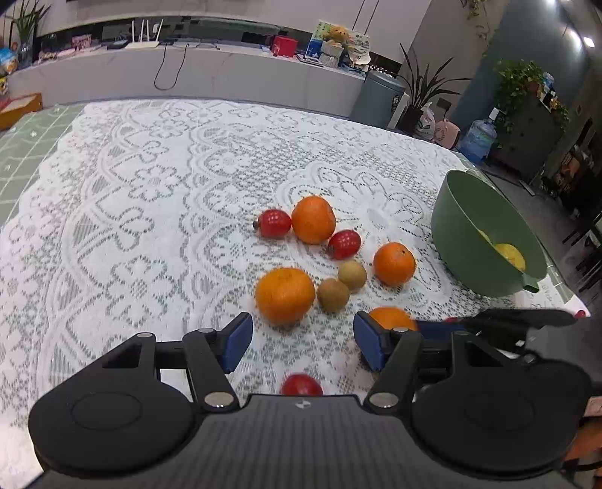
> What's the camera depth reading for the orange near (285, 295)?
20.1 centimetres
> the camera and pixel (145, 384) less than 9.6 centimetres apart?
yes
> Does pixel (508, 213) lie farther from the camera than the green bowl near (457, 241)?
yes
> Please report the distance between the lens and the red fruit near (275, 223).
26.5 centimetres
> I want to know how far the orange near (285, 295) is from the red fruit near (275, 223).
8.8 centimetres
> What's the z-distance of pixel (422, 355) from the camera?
9.2 centimetres
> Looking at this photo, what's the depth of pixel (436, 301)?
28.7 centimetres
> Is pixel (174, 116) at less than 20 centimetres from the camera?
no
